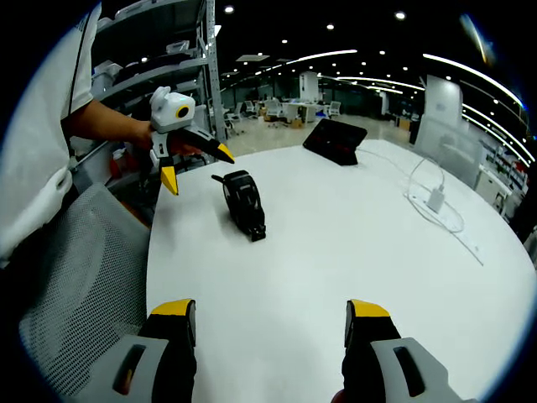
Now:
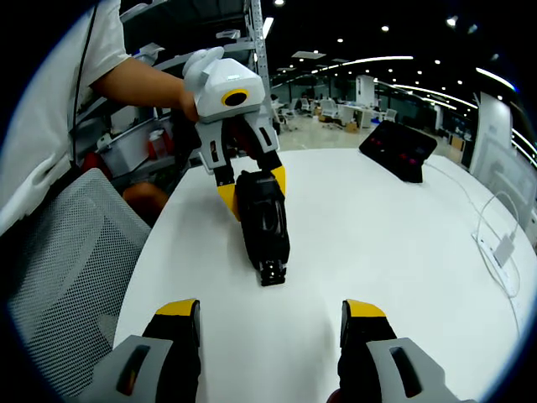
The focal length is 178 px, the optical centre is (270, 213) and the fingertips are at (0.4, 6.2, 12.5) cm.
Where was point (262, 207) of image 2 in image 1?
[246, 190]
